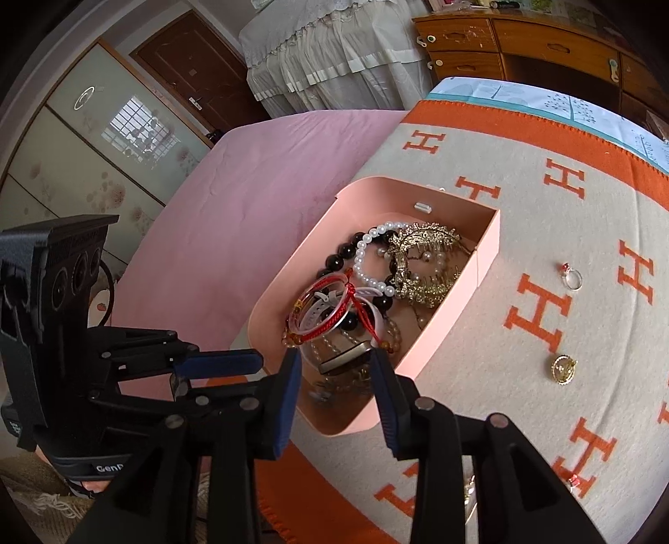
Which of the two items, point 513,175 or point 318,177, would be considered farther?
point 318,177

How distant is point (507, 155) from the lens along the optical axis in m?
0.196

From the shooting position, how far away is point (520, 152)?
18.9 centimetres

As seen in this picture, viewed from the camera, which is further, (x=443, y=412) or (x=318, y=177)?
(x=318, y=177)

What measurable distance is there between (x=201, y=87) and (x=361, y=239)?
124.66 inches

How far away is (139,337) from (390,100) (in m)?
1.378

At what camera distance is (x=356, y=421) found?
128 millimetres

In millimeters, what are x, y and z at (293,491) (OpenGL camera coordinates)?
(-34, -168, -160)

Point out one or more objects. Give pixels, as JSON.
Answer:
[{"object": "small gold round charm", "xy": [562, 369]}]

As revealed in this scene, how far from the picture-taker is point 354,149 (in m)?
0.545

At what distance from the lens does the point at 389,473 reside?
139 mm

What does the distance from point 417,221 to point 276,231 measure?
1.301 ft

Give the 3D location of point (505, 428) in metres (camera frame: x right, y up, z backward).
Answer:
(0.053, -0.044, -0.058)

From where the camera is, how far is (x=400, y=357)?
0.566 ft

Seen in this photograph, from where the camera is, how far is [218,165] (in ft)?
3.620

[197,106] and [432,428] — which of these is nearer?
[432,428]

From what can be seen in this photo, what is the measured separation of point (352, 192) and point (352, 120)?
56.8 centimetres

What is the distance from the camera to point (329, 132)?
25.46 inches
